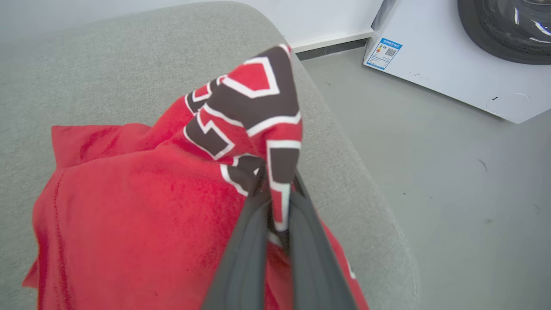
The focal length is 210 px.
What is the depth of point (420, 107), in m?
0.700
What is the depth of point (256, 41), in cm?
28.1
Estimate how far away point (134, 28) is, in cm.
26.4
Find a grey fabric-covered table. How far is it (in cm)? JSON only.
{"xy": [107, 64], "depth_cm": 22.9}
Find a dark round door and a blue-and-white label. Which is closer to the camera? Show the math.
Dark round door: at (503, 30), depth ≈ 43.1 cm
Blue-and-white label: at (384, 54), depth ≈ 65.9 cm
Comparison: 43.1 < 65.9
Answer: dark round door
